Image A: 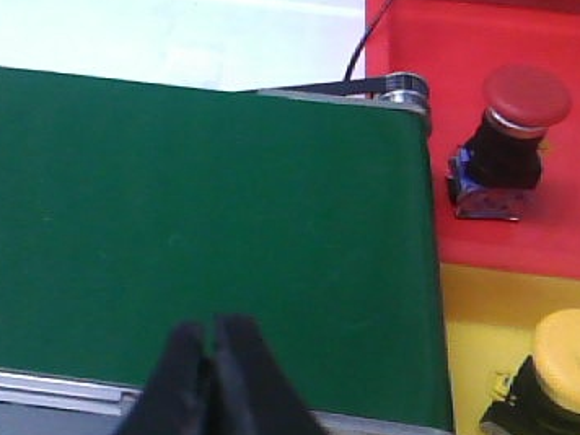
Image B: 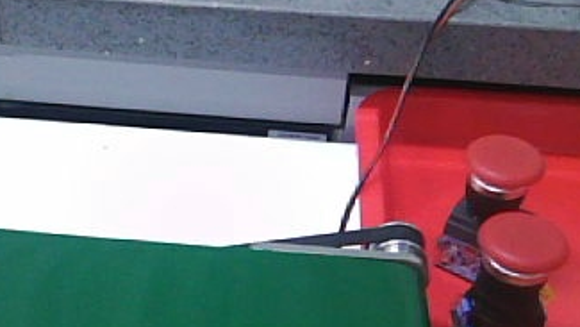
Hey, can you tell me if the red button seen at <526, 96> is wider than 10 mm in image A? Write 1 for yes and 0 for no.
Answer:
1
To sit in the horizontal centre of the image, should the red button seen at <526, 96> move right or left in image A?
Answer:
left
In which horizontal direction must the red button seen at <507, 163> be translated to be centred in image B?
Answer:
left
